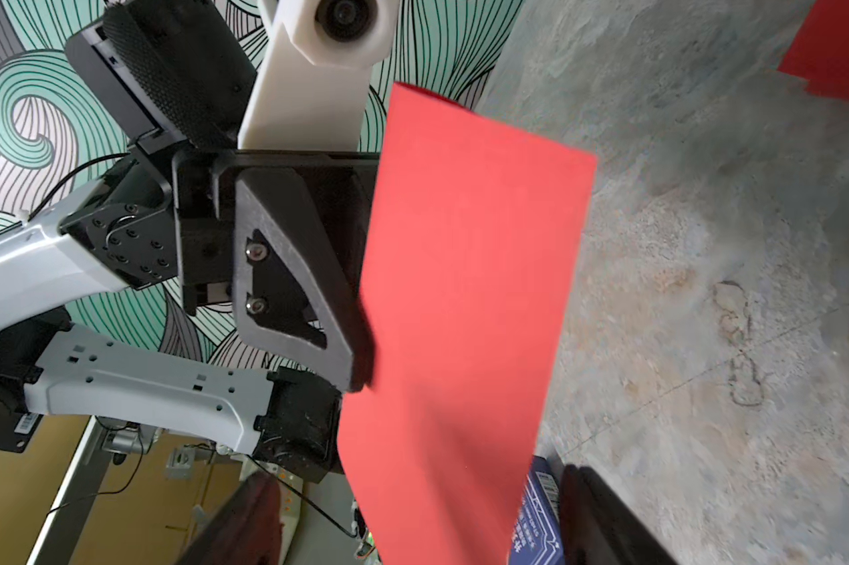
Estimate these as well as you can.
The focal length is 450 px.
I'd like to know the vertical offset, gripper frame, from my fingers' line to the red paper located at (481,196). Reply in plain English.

According to the wrist camera, the red paper located at (481,196) sits relative to the claw's center line at 5.6 cm up.

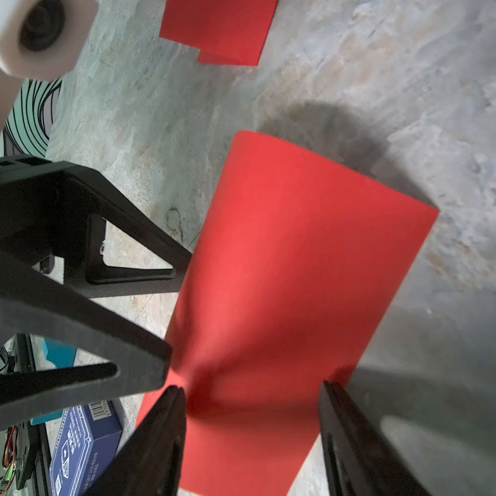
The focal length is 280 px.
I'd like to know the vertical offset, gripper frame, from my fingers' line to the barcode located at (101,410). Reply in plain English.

According to the wrist camera, the barcode located at (101,410) sits relative to the claw's center line at 10.3 cm down.

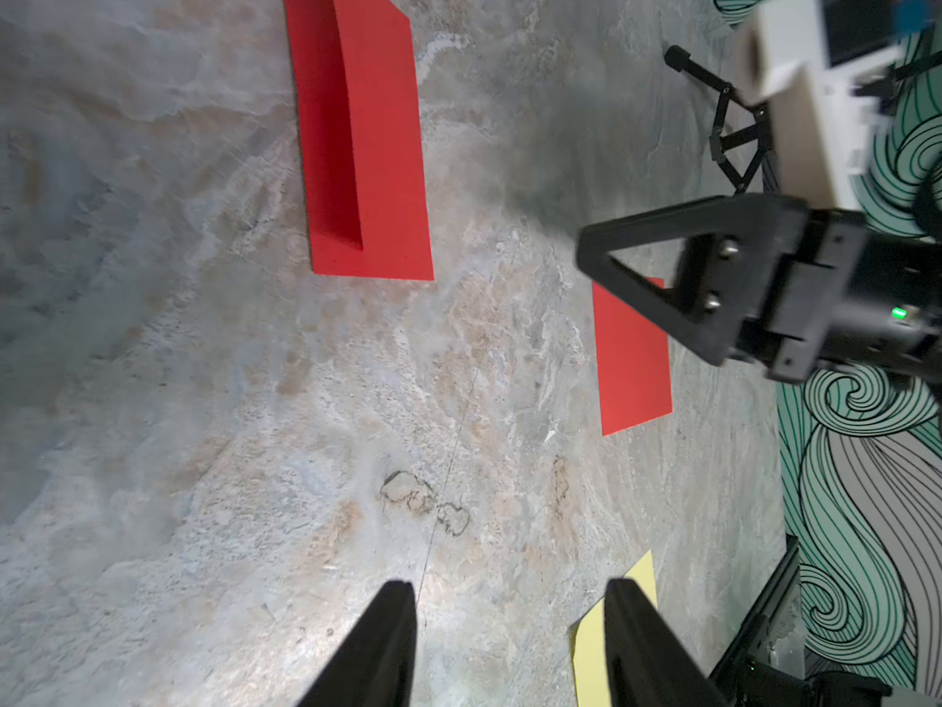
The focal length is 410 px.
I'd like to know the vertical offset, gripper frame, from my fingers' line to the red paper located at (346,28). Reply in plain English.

According to the wrist camera, the red paper located at (346,28) sits relative to the claw's center line at 13.1 cm up.

